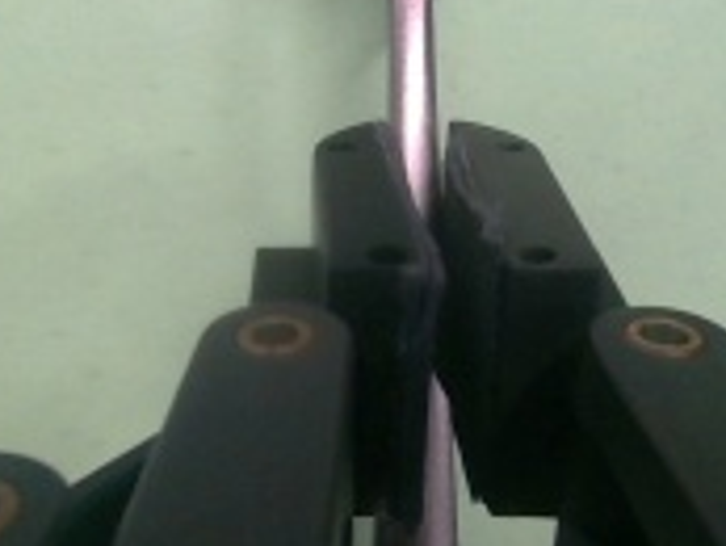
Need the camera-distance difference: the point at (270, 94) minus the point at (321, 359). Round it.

Roughly 2 inches farther from the camera.

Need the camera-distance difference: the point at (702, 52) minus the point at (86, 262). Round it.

Roughly 1 inch farther from the camera.

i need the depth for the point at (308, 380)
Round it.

The point at (308, 380) sits about 3 inches away.

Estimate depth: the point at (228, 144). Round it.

Roughly 5 inches.

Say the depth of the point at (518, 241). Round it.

Looks like 3 inches.

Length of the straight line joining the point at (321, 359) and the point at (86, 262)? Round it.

~2 inches

